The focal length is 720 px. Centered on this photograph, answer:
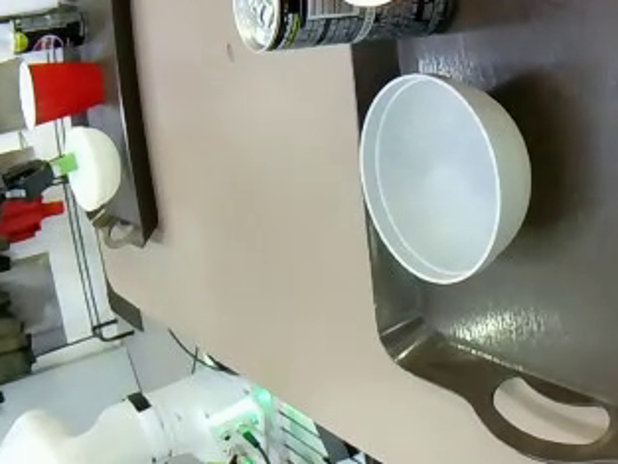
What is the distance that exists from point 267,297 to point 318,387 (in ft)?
0.340

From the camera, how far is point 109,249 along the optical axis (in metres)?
1.156

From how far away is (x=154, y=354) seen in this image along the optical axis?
14.782ft

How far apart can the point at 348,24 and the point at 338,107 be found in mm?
148

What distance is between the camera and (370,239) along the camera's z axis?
1.614 ft

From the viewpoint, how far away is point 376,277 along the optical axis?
48.5cm

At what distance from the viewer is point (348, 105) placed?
20.35 inches

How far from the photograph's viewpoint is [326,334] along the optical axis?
620mm

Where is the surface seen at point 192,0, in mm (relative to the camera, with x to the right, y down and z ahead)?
(-124, -235, 705)

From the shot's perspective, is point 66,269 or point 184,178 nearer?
point 184,178

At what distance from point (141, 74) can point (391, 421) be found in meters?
0.536

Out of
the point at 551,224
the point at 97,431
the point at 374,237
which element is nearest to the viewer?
the point at 551,224

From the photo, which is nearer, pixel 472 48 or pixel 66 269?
pixel 472 48

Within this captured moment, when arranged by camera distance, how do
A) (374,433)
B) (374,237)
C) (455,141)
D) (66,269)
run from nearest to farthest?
(455,141) → (374,237) → (374,433) → (66,269)

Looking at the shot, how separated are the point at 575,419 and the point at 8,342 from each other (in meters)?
4.197

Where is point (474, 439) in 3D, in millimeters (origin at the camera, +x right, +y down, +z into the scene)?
(115, 146, 480)

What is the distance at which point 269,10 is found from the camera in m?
0.365

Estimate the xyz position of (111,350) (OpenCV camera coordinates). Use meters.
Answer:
(-1.322, 0.760, 4.596)

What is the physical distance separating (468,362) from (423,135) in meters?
0.152

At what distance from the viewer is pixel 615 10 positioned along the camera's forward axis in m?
0.309

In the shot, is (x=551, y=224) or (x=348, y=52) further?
(x=348, y=52)

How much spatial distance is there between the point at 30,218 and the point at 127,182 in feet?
11.957

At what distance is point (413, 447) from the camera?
1.795ft
